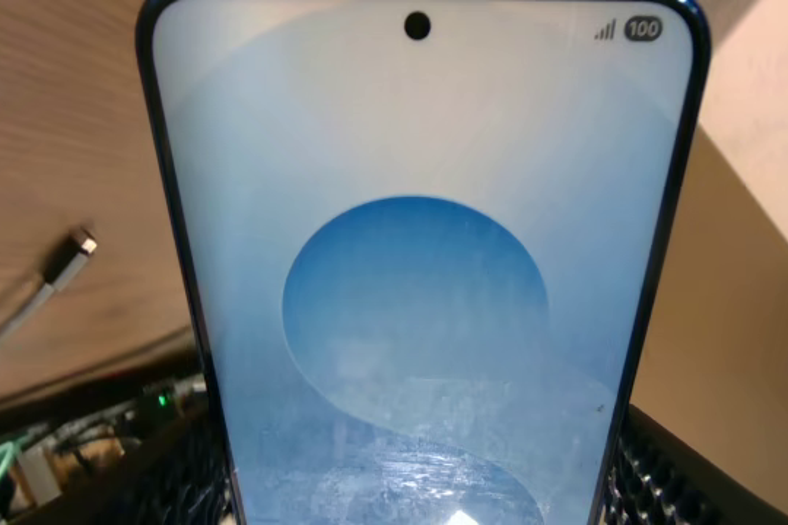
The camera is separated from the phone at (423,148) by 6.6cm.
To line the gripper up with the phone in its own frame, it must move 5.7cm up.
